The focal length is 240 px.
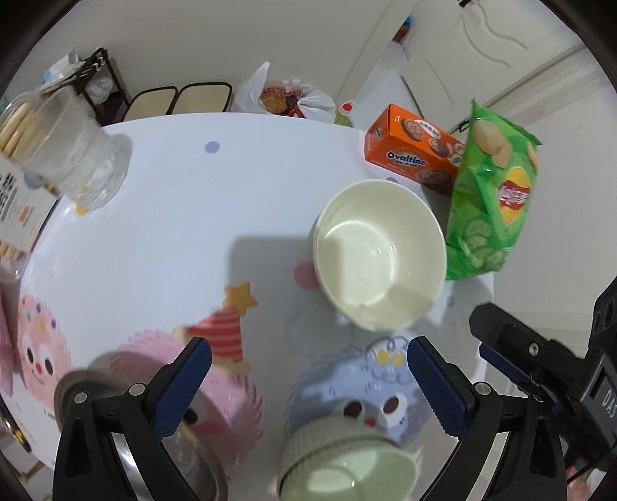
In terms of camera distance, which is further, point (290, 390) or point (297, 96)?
point (297, 96)

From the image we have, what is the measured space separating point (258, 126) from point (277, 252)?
0.134 m

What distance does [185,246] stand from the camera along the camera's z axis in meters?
0.182

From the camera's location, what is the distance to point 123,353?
0.520 feet

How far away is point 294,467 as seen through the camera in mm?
129

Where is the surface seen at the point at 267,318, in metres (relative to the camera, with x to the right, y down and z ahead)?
(-0.036, 0.040, 0.193)

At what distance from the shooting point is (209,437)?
0.170 meters

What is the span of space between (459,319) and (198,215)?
302 mm

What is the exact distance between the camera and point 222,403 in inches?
6.96

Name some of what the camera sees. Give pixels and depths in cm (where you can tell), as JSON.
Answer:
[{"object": "clear cup", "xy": [77, 154]}, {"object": "cream bowl", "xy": [380, 254], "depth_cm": 22.1}, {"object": "steel bowl", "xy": [187, 463]}, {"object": "round white table", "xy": [166, 216], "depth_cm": 17.9}, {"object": "orange Ovaltine box", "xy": [413, 154], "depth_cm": 19.1}]

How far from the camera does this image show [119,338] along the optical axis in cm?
15.9

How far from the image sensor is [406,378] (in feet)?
0.716

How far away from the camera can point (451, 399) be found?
0.063 meters

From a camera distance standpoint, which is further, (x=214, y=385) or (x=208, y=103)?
(x=208, y=103)

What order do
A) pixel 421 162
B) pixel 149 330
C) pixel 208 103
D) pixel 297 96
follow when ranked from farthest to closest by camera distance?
pixel 297 96 → pixel 208 103 → pixel 421 162 → pixel 149 330

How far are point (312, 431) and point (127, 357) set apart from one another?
179 millimetres

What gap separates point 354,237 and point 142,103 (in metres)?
0.988

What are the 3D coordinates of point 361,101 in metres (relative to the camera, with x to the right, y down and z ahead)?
(0.300, -0.995, 1.105)
